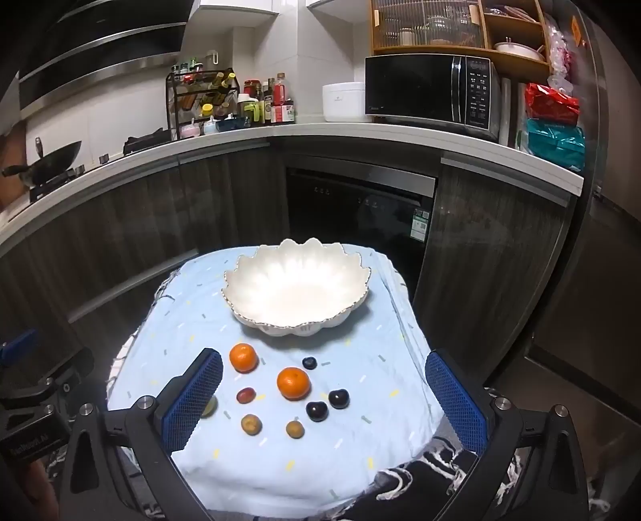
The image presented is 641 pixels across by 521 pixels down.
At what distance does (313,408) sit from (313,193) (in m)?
0.72

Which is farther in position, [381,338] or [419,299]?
[419,299]

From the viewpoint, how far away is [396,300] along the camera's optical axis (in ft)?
1.58

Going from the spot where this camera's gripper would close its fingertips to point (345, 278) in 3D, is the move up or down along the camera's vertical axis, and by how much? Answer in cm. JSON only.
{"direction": "up", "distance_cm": 3.3}

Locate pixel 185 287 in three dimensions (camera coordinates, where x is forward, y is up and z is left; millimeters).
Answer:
(534, -26, 337)

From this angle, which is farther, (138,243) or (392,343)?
(138,243)

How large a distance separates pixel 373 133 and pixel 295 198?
45.9 centimetres

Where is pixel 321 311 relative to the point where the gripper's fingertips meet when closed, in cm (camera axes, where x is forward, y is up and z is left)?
(33.6, -3.0, 0.5)

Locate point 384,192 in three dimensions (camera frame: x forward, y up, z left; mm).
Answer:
(632, 228, -165)

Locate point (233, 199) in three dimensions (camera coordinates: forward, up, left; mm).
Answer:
(835, 284, 334)

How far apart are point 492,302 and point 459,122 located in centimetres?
51.5

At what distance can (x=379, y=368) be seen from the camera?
0.36m

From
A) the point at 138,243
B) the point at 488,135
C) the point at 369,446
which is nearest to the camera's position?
the point at 369,446

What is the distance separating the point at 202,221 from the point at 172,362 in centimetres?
57.1

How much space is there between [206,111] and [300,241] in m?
0.76

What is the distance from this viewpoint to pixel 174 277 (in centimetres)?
56.4

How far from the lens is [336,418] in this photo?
0.29 m

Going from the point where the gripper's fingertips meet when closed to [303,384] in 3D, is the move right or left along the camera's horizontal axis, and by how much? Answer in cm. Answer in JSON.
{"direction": "left", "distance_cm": 2.9}

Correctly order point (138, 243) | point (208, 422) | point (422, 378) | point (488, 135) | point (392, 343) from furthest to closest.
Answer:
1. point (138, 243)
2. point (488, 135)
3. point (392, 343)
4. point (422, 378)
5. point (208, 422)

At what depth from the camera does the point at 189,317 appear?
0.45m

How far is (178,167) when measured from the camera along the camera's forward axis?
2.069ft

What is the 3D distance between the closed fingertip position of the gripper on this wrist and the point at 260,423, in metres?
0.23

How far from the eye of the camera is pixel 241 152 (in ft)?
2.53

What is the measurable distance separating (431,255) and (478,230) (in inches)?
6.06

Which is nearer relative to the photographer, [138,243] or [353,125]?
[353,125]

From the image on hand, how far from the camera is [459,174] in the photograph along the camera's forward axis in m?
0.46

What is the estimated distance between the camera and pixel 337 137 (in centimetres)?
65.5
